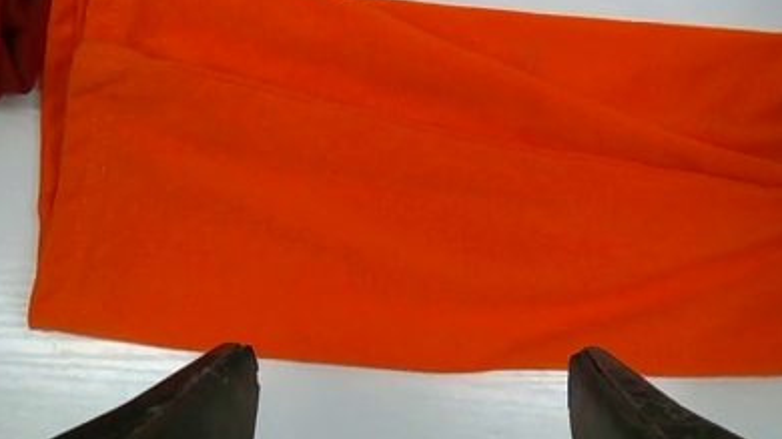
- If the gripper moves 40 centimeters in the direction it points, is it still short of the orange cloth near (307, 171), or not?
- no
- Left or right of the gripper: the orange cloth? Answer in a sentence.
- To line up with the orange cloth, the gripper must shift left.
